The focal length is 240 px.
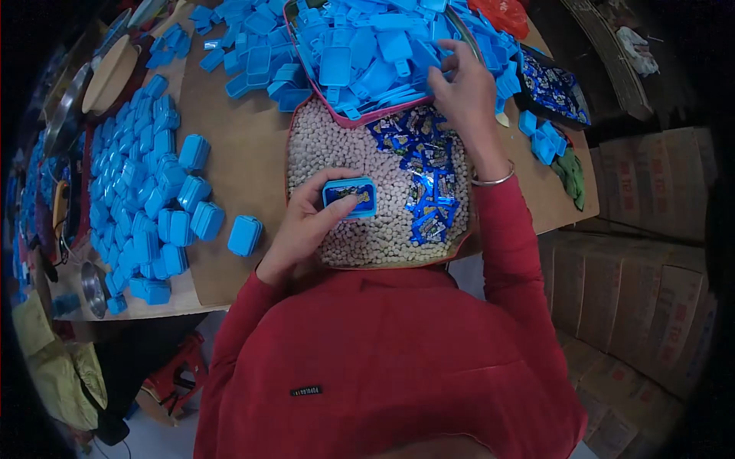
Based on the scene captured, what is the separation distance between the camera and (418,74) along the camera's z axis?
0.277m

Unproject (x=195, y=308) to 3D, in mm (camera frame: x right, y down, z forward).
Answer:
(-344, 141, 364)

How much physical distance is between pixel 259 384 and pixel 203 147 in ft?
1.256

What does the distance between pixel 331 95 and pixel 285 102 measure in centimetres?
14.9

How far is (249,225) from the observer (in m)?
0.322

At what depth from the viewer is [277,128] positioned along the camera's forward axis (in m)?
0.359

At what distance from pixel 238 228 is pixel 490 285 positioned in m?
0.392

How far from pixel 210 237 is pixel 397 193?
0.320m

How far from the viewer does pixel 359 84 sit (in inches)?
10.35

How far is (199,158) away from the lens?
0.320 m

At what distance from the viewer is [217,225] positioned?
342mm

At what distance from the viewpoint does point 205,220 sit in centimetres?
31.9

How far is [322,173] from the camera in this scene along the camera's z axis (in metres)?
0.256

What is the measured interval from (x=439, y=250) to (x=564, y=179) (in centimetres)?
41.9

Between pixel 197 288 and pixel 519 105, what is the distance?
0.809m

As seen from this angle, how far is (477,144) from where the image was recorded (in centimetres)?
22.3

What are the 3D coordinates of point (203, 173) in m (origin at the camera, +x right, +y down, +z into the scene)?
(-0.307, -0.122, 0.354)

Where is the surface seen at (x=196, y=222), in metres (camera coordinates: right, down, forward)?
(-0.284, -0.027, 0.317)
